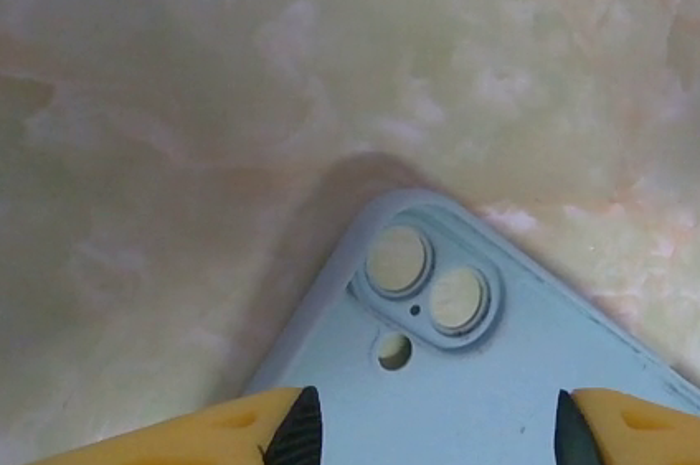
fingers to the phone forward along the approach axis = 3.8 centimetres
